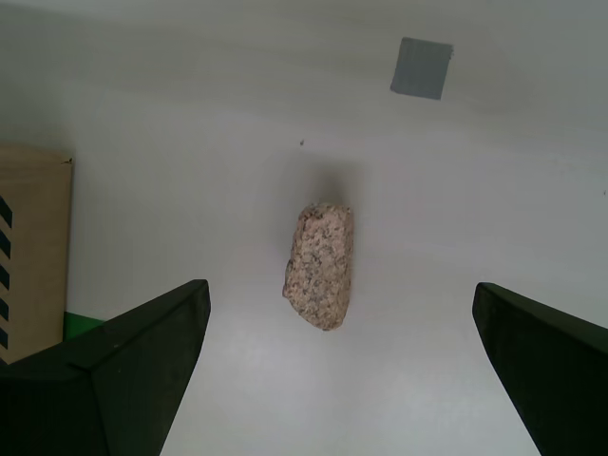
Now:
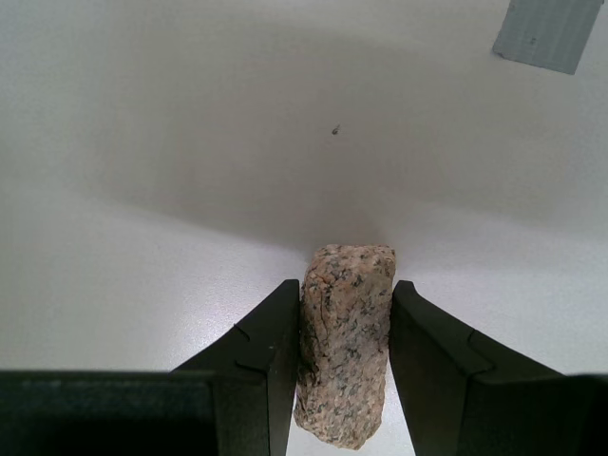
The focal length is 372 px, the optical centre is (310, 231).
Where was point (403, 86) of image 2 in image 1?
[339, 113]
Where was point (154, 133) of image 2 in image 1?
[196, 150]
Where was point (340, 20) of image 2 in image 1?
[300, 78]
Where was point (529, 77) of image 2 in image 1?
[414, 102]
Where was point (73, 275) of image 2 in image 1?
[149, 239]
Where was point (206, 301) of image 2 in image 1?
[230, 252]
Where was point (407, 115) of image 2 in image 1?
[343, 130]
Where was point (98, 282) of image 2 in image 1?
[164, 243]
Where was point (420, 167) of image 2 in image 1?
[354, 160]
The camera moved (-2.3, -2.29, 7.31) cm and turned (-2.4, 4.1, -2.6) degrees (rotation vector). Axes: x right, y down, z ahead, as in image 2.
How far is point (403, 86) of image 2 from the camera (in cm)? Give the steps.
Same point in image 1: (339, 113)
Lens distortion: small
Without the rotation = (339, 113) rotated by (2.4, -4.1, 2.6) degrees = (318, 97)
Shift in x = 318 - 403 = -85 px
Pixels from centre = 318 - 310 = 8 px
Depth = (focal length * move right - pixels from centre * move ahead) / shift = (372 * (-2.3) - 8 * 7.31) / (-85) = (-855.6 - 58.48) / (-85) = -914.08 / (-85) = 10.8 cm
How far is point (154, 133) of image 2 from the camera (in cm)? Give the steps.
Same point in image 1: (196, 150)
Lens distortion: small
Without the rotation = (196, 150) rotated by (2.4, -4.1, 2.6) degrees = (169, 125)
Shift in x = 169 - 154 = 15 px
Pixels from centre = 169 - 310 = -141 px
Depth = (focal length * move right - pixels from centre * move ahead) / shift = (372 * (-2.3) - (-141) * 7.31) / 15 = (-855.6 - (-1030.71)) / 15 = 175.11 / 15 = 11.7 cm
